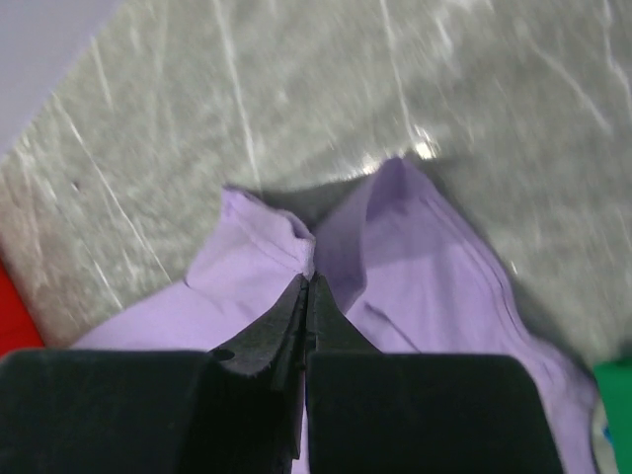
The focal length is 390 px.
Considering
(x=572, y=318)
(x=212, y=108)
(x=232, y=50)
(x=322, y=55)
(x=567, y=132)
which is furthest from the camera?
(x=212, y=108)

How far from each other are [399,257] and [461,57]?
115 millimetres

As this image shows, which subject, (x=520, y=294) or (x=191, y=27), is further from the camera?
(x=191, y=27)

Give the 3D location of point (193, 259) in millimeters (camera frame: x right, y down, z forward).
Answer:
(-117, 22, 345)

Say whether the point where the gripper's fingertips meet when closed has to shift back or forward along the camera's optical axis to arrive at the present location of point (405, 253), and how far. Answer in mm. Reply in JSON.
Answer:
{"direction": "forward", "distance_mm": 88}

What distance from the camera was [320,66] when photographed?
0.23 metres

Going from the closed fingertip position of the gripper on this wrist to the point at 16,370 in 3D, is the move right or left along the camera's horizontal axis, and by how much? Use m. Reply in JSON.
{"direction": "left", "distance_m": 0.021}

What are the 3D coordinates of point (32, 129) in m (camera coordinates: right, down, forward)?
(-0.316, -0.114, 0.416)

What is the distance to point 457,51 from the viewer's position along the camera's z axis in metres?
0.19

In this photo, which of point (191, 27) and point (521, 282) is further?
point (191, 27)

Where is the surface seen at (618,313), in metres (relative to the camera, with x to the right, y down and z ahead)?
(0.149, 0.040, 0.194)

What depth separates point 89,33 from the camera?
32.2 cm

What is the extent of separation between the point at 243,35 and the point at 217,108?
54 mm

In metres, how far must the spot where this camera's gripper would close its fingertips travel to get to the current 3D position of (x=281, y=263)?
0.14

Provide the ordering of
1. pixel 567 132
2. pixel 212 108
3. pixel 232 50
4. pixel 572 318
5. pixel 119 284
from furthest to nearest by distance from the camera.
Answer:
pixel 119 284 → pixel 212 108 → pixel 232 50 → pixel 572 318 → pixel 567 132

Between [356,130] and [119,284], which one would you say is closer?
[356,130]

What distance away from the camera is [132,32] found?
30.0 cm

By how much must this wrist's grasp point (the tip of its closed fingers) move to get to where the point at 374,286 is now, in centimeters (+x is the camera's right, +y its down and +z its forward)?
(3.8, 1.5, 10.3)

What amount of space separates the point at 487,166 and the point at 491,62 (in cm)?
5.1

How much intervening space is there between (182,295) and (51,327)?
1.053 feet

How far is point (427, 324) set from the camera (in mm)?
241

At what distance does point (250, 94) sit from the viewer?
0.864ft

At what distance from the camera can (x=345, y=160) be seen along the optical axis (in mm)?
243

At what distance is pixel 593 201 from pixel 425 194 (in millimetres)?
81

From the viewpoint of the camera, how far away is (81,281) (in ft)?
1.52

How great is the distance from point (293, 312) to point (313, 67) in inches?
7.09

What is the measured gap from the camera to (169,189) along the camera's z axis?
1.091 feet
